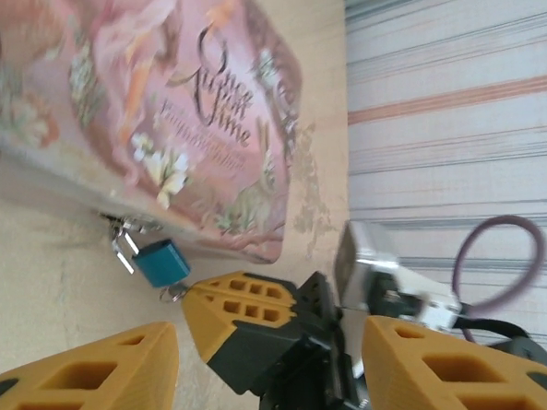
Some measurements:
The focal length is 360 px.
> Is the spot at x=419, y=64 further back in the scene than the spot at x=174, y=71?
yes
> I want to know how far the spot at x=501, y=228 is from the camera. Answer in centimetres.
60.9
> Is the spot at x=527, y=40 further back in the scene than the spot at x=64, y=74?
yes
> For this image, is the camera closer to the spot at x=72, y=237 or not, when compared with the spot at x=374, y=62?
yes
